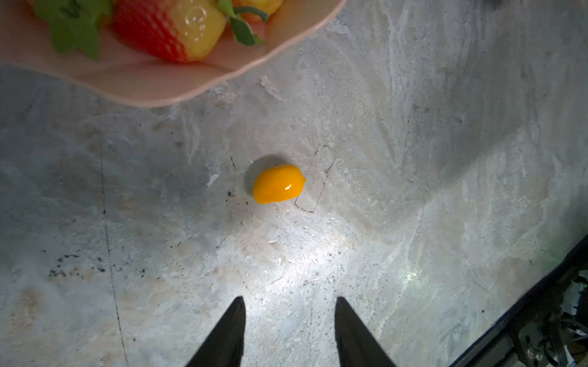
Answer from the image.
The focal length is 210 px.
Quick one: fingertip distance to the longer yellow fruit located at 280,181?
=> about 7.8 cm
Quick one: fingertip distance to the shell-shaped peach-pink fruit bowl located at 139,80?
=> about 12.1 cm
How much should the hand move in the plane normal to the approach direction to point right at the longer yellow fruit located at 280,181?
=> 0.7 cm left, 2.4 cm up
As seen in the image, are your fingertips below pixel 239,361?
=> no
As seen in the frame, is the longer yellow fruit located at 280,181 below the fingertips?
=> no
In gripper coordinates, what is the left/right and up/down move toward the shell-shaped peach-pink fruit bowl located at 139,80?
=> 7.1 cm left, 8.6 cm up
